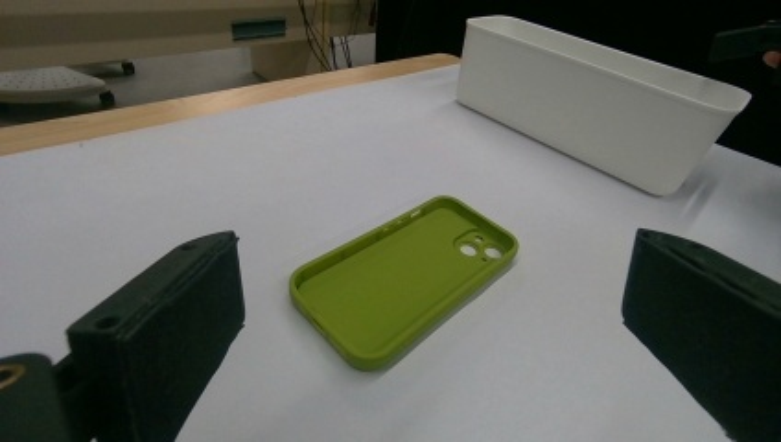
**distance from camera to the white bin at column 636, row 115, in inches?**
About 14.1 in.

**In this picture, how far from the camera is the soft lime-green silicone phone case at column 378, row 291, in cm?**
About 24.2 cm.

